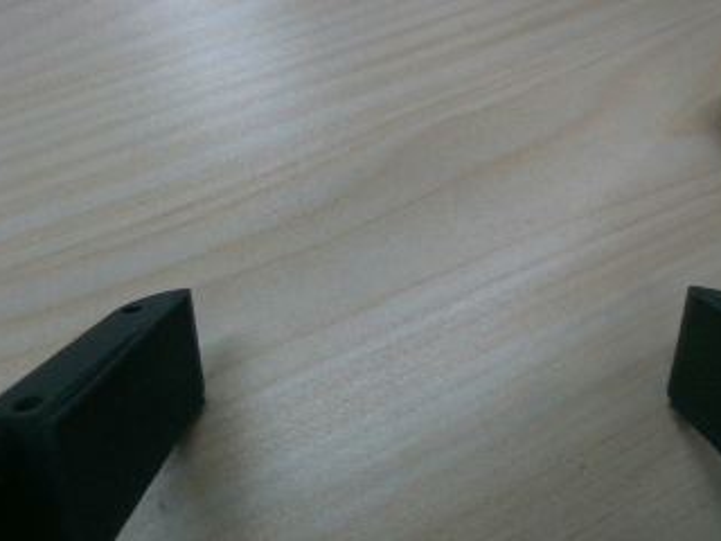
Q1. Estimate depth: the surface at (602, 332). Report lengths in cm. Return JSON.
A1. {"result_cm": 10.0}

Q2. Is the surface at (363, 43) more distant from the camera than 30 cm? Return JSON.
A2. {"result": false}

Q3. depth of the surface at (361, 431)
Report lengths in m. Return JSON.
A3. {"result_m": 0.095}

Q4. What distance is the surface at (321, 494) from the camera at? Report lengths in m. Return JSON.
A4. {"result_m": 0.090}

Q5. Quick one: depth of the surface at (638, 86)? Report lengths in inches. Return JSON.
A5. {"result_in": 5.2}

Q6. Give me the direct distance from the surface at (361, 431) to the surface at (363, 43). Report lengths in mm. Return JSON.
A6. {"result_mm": 109}

